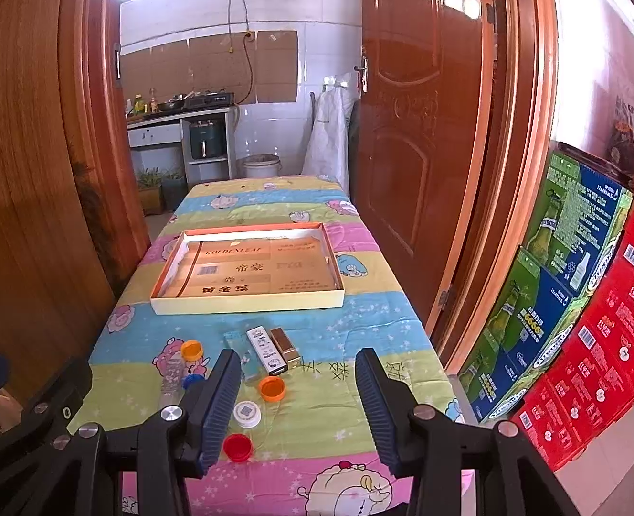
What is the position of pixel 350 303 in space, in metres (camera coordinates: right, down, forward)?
(0.053, 0.071, 0.453)

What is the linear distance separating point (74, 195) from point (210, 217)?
39.8 centimetres

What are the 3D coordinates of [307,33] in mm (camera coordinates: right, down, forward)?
(-45, -1876, 1908)

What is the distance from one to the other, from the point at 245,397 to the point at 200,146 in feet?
6.671

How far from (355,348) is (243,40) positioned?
8.163ft

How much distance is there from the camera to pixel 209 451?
0.068 meters

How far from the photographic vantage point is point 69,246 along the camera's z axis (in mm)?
320

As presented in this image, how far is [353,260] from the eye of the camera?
21.96 inches

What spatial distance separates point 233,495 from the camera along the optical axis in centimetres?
20.3

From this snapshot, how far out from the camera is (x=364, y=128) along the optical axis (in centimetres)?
131.4

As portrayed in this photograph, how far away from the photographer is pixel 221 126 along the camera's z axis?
1.882 meters

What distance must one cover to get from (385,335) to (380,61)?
3.740 ft

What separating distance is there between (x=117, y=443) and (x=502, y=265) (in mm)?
826

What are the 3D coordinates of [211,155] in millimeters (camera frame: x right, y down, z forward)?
(-762, -765, 1970)

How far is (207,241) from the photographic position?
597 millimetres

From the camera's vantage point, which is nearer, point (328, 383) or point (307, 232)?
point (328, 383)

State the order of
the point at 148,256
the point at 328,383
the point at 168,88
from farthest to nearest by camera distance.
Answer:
the point at 168,88, the point at 148,256, the point at 328,383

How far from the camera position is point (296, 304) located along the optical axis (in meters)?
0.429

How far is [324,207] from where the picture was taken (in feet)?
2.528

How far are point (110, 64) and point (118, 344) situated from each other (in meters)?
0.507

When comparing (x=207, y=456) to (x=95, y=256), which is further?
(x=95, y=256)

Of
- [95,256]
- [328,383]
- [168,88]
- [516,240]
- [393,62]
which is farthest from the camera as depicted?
[168,88]

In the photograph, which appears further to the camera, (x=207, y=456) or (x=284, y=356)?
(x=284, y=356)
